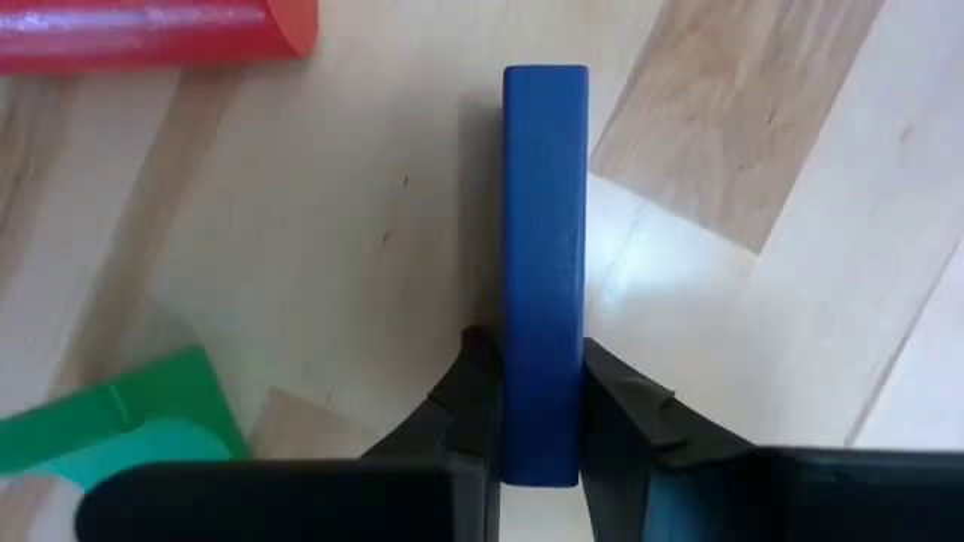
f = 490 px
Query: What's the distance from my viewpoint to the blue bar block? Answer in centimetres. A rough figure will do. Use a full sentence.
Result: The camera is separated from the blue bar block by 8 centimeters.
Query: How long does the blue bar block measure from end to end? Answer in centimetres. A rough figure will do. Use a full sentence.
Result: The span of the blue bar block along its longest direction is 7 centimeters.
